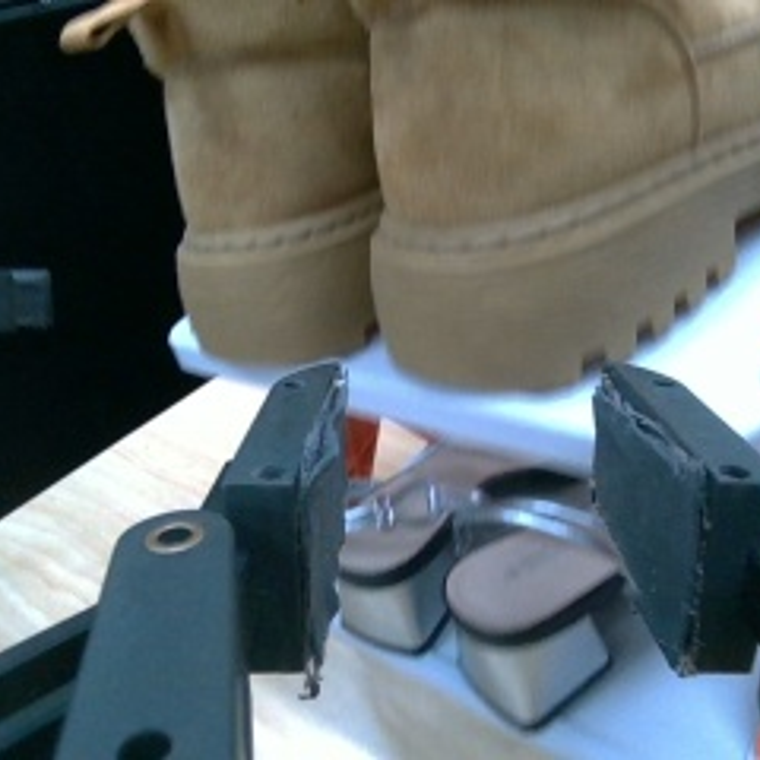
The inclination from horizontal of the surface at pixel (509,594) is 3 deg.
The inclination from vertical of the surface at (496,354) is 11 deg.
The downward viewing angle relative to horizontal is 29 deg.
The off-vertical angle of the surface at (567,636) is 3 deg.
